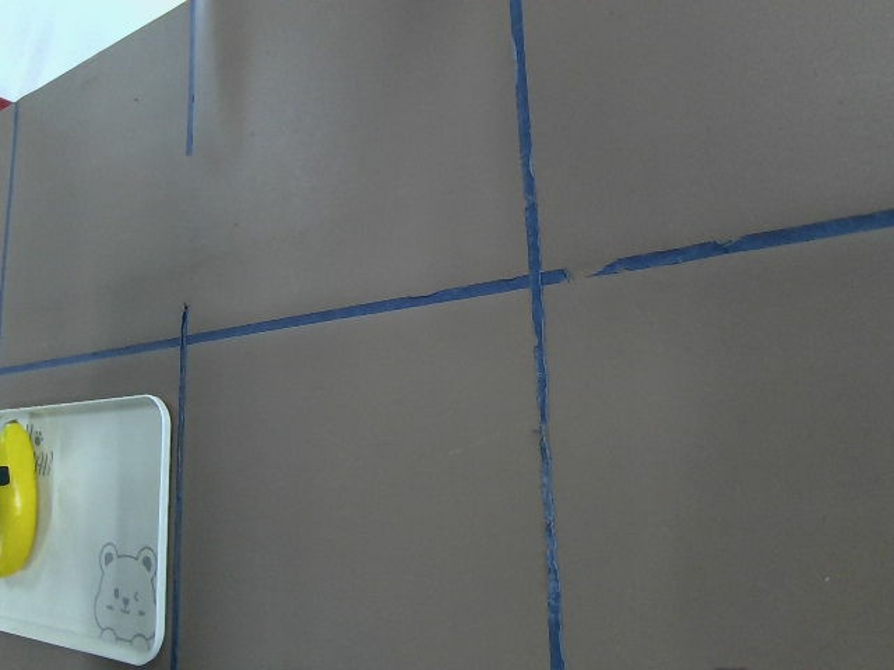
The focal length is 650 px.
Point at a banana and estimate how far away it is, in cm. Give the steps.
Location: (17, 452)
Opposite edges: (18, 423), (18, 570)
Span in pixels = 570 − 423 = 147 px
Real span ≈ 17.4 cm
Depth = focal length × real span / span in pixels = 650 × 17.4 / 147 = 76.9 cm
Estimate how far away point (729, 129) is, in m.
0.41
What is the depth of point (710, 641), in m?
0.38
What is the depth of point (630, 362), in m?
0.43
